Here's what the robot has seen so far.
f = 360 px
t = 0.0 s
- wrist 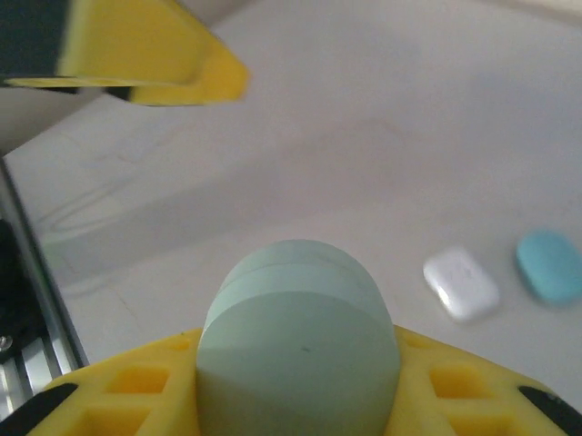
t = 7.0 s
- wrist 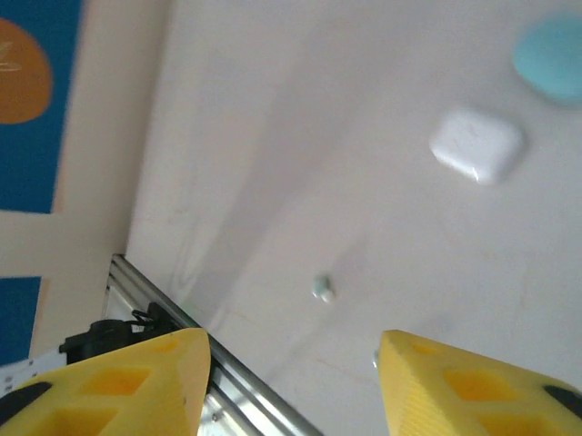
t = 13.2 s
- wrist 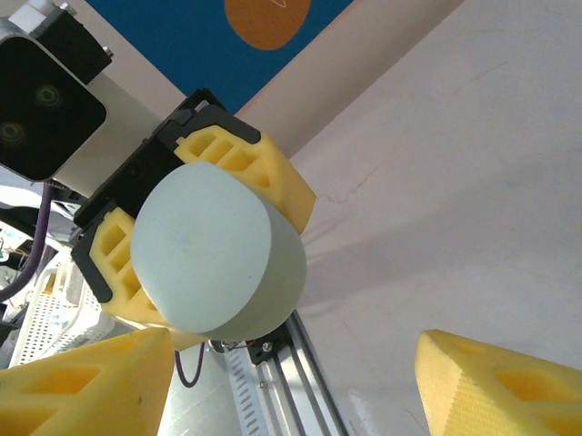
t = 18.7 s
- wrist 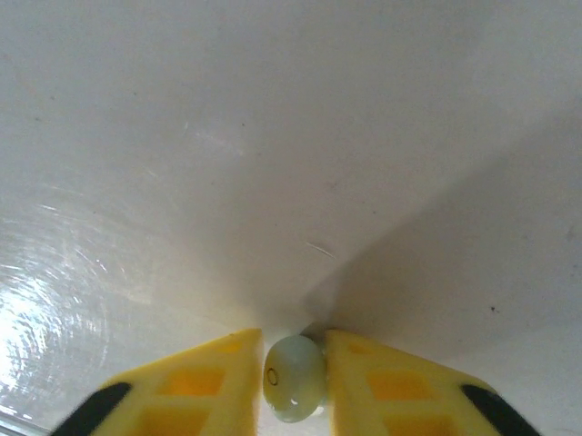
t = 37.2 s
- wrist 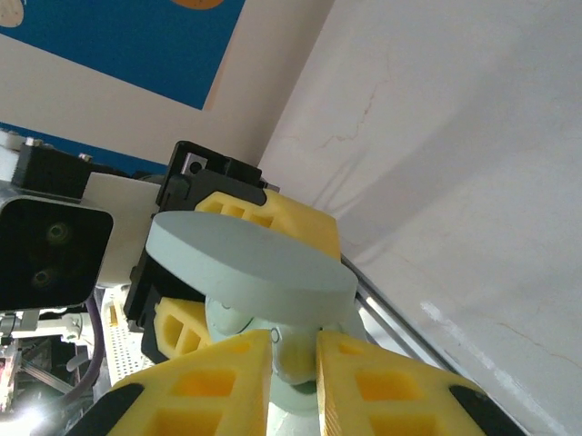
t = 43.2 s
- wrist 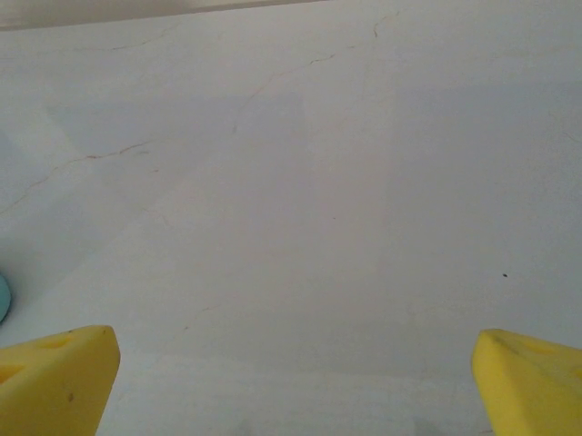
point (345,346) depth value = 6.0 inches
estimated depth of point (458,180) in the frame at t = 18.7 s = 2.4 inches
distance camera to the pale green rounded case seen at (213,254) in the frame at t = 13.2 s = 3.6 inches
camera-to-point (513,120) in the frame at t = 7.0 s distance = 10.2 inches
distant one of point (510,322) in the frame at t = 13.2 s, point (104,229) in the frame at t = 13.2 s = point (510,322) in the frame at t = 13.2 s
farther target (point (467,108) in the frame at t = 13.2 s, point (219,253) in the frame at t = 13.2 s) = point (467,108) in the frame at t = 13.2 s
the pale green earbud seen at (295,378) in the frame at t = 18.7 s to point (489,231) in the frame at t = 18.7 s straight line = 2.1 inches
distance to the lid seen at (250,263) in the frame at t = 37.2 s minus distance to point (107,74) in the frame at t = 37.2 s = -19.2 inches
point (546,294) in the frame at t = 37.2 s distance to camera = 13.1 inches
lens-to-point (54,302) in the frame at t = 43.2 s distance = 7.3 inches
